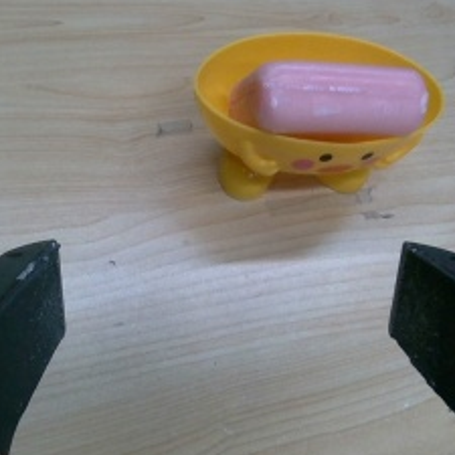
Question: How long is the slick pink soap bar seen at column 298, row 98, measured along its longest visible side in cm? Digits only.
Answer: 8

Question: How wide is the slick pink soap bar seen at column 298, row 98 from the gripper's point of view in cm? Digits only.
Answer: 3

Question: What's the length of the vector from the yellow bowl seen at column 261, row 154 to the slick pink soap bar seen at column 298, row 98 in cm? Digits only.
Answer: 3

